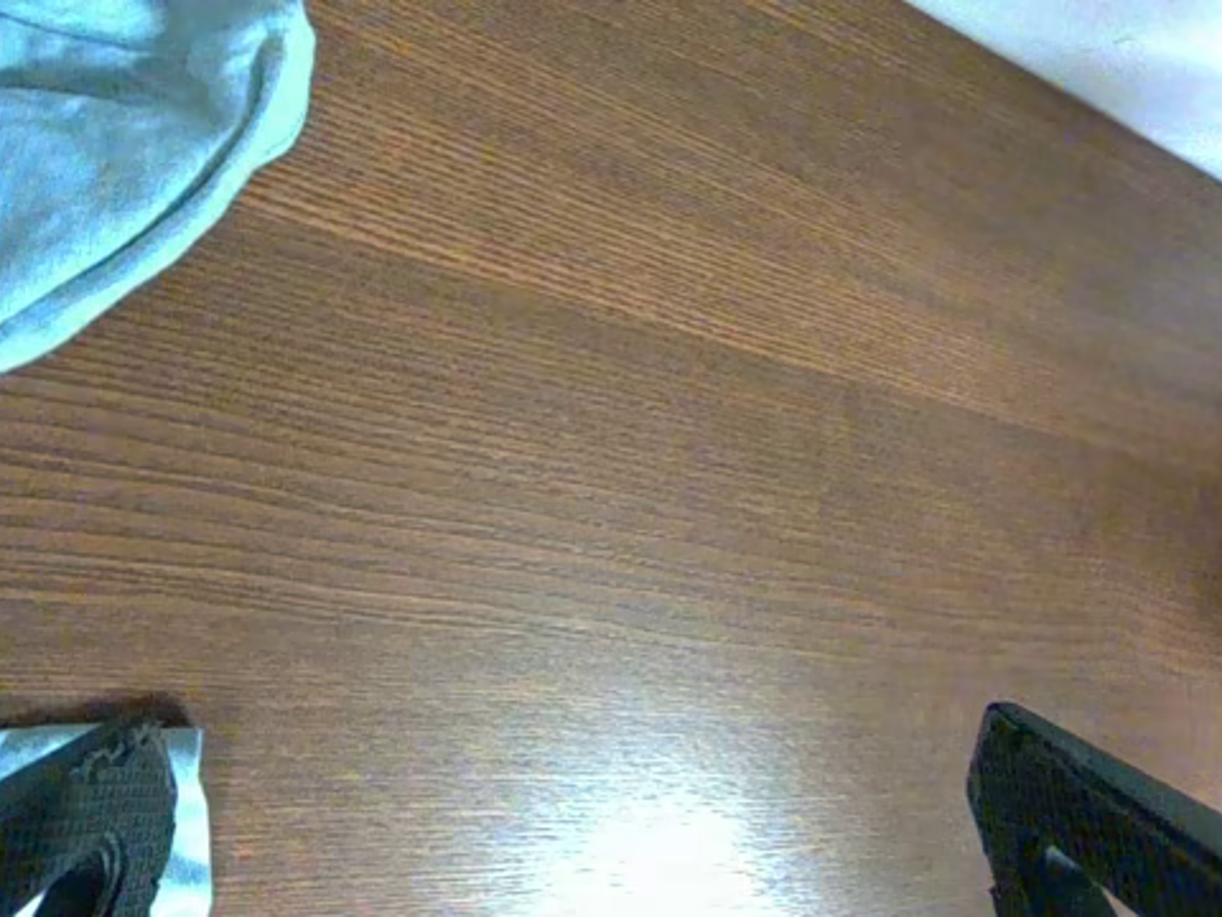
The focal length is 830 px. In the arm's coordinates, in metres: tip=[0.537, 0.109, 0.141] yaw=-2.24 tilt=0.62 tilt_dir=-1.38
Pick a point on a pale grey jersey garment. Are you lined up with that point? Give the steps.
Pale grey jersey garment: at (19, 141)
Going straight down, the gripper lands at: (345, 577)
Offset right in the image ≈ -0.074 m
Offset up in the image ≈ 0.101 m
Image right, in the arm's axes = (cos(yaw), sin(yaw)) = (cos(-2.24), sin(-2.24)) = (-0.620, -0.784)
Image up, in the arm's axes = (-sin(yaw), cos(yaw)) = (0.784, -0.620)
Move = offset right * image right + offset up * image up = -0.074 * (-0.620, -0.784) + 0.101 * (0.784, -0.620) = (0.125, -0.005) m
Target = tip + move = (0.537, 0.109) + (0.125, -0.005) = (0.662, 0.104) m
Length of the move = sqrt(0.125^2 + (-0.005)^2) = 0.125 m
Lined up (within 0.02 m)? 0.125 >= 0.02, so no
